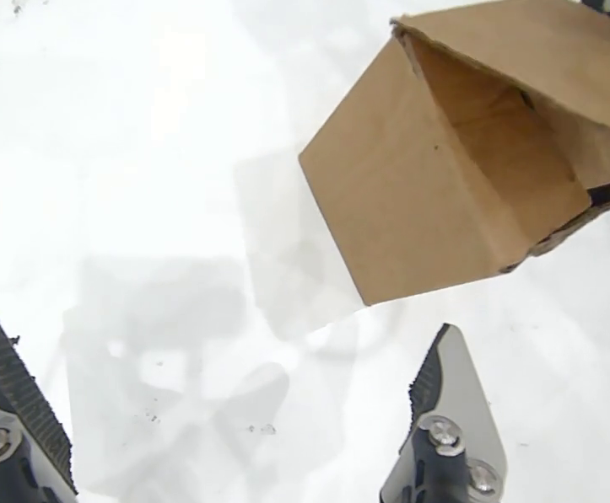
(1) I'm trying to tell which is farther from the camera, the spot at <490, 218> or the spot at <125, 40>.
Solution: The spot at <125, 40>
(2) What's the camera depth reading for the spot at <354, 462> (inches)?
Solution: 7.0 in
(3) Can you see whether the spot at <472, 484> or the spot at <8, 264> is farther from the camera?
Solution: The spot at <8, 264>
